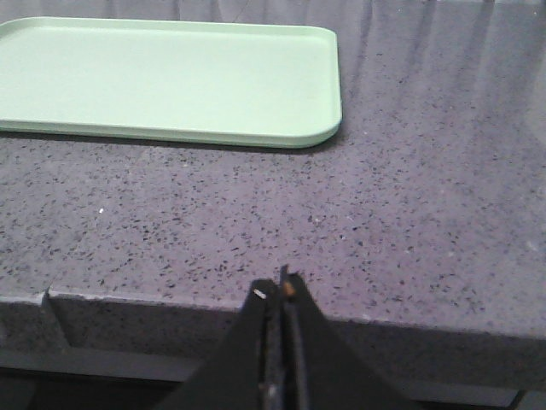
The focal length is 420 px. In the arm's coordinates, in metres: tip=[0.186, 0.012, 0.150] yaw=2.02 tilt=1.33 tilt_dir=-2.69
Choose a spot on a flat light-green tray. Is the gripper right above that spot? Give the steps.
Flat light-green tray: pixel (171, 81)
Going straight down, the gripper lands at: (284, 402)
Offset right in the picture ≈ -0.090 m
Offset up in the picture ≈ 0.276 m
Picture right, in the arm's axes = (cos(yaw), sin(yaw)) = (cos(2.02), sin(2.02)) = (-0.434, 0.901)
Picture up, in the arm's axes = (-sin(yaw), cos(yaw)) = (-0.901, -0.434)
Move = offset right × picture right + offset up × picture up = -0.090 × (-0.434, 0.901) + 0.276 × (-0.901, -0.434) = (-0.210, -0.201) m
Target = tip + move = (0.186, 0.012) + (-0.210, -0.201) = (-0.024, -0.189) m
Distance to move = √((-0.210)² + (-0.201)²) = 0.291 m
Lined up (within 0.02 m)? 0.291 ≥ 0.02, so no
